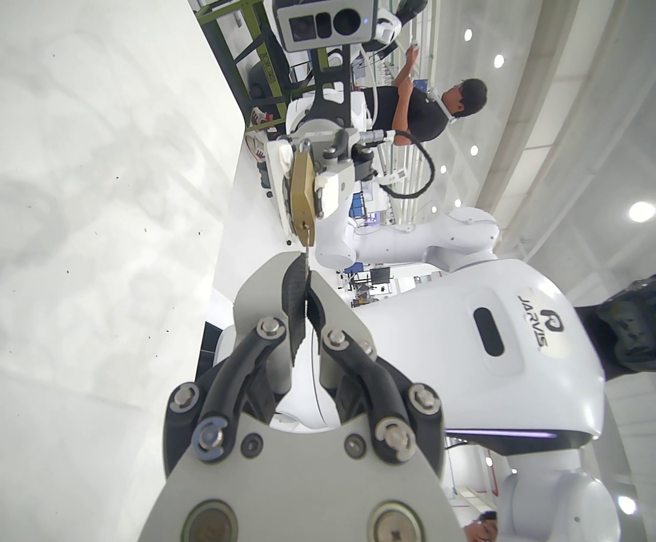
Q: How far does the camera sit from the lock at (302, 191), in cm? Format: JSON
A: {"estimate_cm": 12.3}
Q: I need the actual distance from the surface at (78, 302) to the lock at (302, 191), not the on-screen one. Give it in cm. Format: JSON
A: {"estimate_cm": 22.3}
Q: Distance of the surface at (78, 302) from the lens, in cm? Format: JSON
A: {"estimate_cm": 20.2}
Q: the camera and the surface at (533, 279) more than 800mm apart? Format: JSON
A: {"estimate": false}
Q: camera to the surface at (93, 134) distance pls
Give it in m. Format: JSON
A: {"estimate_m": 0.228}
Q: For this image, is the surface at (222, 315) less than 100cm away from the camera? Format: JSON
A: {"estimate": true}
